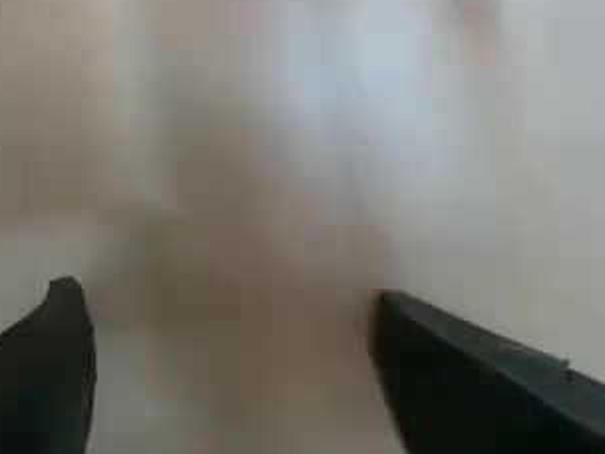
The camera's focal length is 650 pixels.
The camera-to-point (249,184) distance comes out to 11.1 cm.
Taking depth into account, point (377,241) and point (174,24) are 5.1 cm apart.
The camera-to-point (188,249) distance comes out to 11.0 cm.
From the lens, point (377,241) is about 11.6 cm away.
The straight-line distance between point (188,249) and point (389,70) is 4.6 cm.
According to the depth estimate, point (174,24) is 10.8 cm from the camera.
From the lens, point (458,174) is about 11.7 cm away.
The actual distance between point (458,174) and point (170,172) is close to 5.0 cm.
